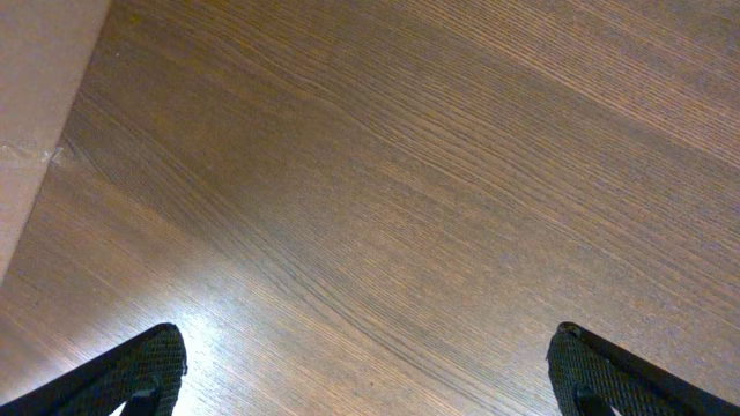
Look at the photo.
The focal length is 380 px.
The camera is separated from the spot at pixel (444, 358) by 33.1 cm.
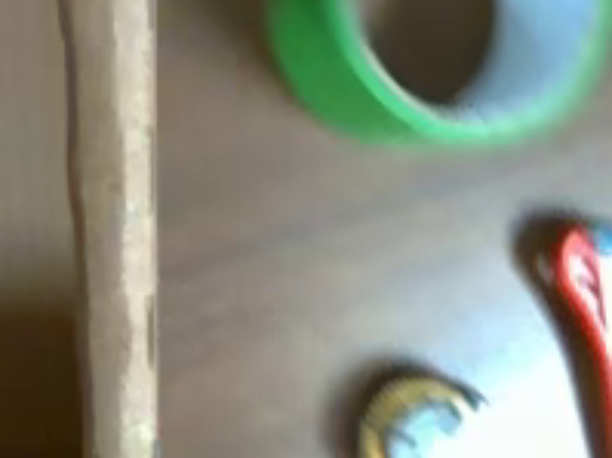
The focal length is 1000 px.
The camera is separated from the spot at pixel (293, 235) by 33.6 cm.
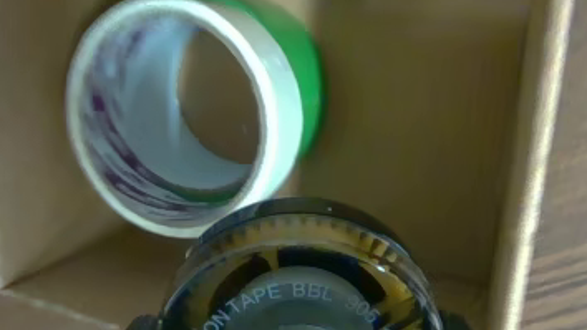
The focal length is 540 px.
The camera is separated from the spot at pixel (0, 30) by 19.7 cm.
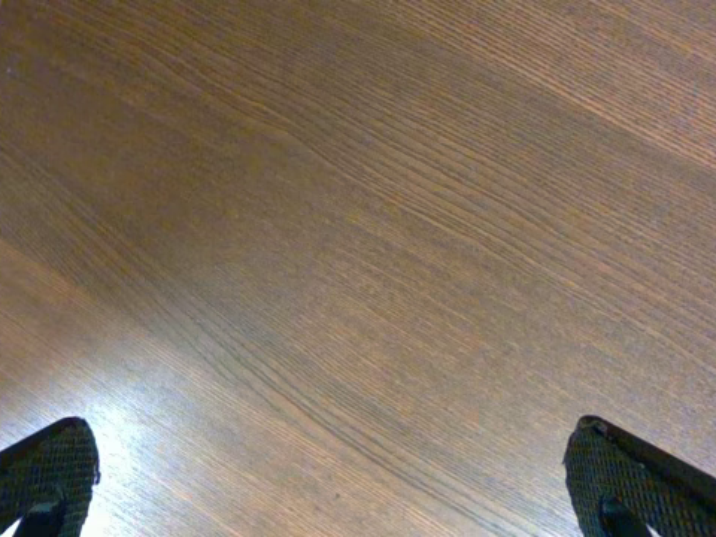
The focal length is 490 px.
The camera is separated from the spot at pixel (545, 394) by 31.9 cm.
